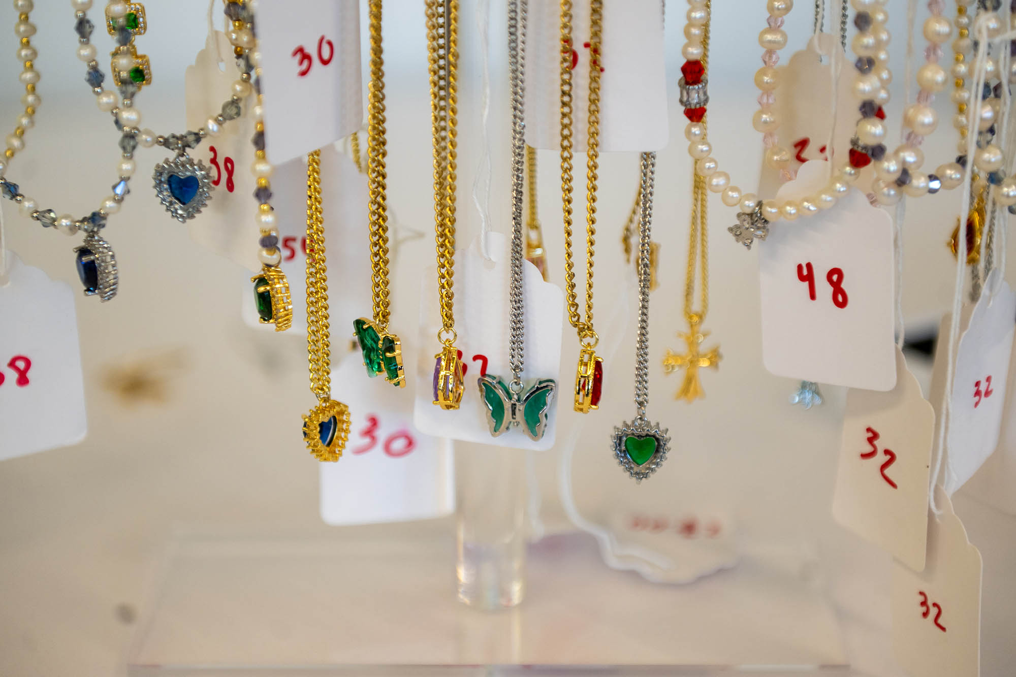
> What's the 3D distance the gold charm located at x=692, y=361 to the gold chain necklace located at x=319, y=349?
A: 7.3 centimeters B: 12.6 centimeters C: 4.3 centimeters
B
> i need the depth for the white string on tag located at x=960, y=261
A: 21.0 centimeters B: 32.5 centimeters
B
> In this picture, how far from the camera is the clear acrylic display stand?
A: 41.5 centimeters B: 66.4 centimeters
A
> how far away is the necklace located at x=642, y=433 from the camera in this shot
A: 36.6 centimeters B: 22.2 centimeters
A
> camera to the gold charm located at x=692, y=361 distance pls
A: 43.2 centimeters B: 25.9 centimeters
A
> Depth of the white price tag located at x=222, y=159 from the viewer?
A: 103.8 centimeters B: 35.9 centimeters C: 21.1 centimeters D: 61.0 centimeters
B
